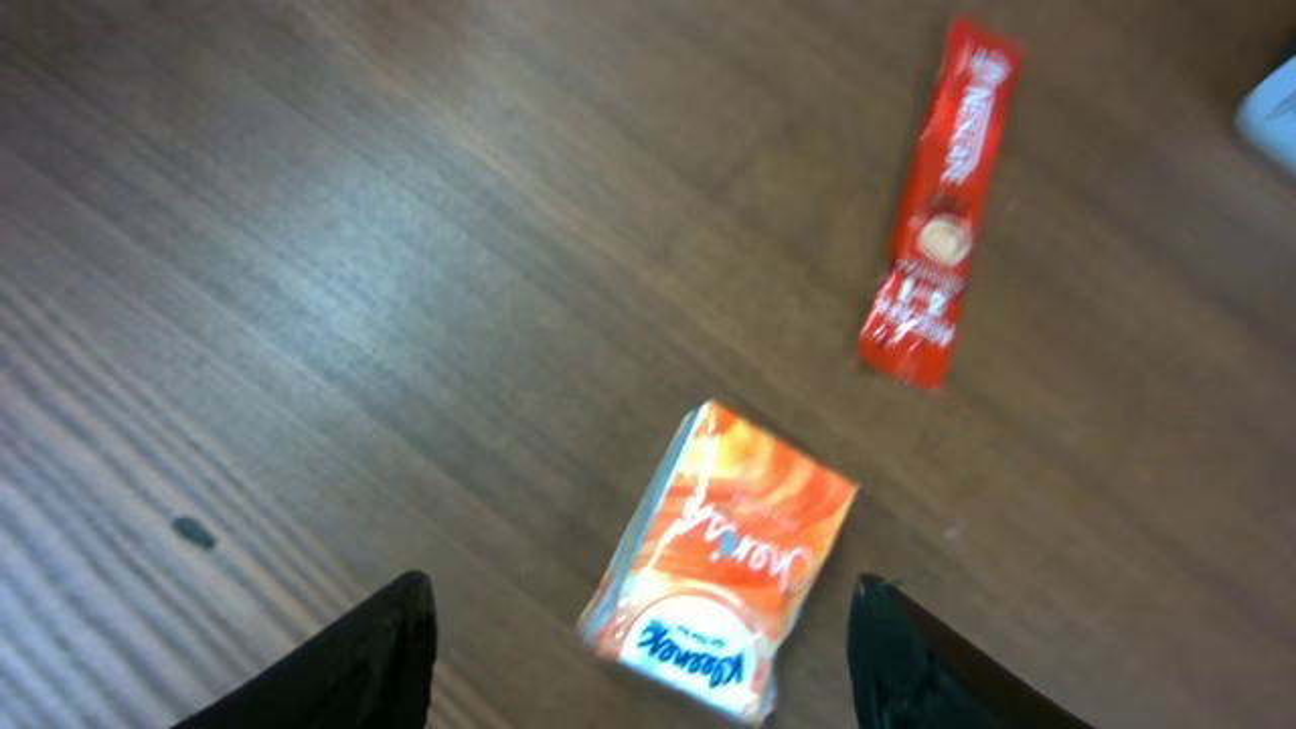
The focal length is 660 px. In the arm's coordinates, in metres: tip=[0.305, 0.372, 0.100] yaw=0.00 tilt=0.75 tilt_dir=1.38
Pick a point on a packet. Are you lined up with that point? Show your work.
Packet: at (691, 614)
Where the gripper would land if lowered straight down: (580, 586)
Offset right in the image ≈ 0.027 m
Offset up in the image ≈ -0.006 m
Image right, in the arm's axes = (cos(yaw), sin(yaw)) = (cos(0.00), sin(0.00)) = (1.000, 0.000)
Image up, in the arm's axes = (-sin(yaw), cos(yaw)) = (0.000, 1.000)
Move = offset right * image right + offset up * image up = 0.027 * (1.000, 0.000) + (-0.006) * (0.000, 1.000) = (0.027, -0.006) m
New position = tip + move = (0.305, 0.372) + (0.027, -0.006) = (0.332, 0.366) m
Length of the move = sqrt(0.027^2 + (-0.006)^2) = 0.028 m
Lined up (within 0.02 m)? 0.028 >= 0.02, so no
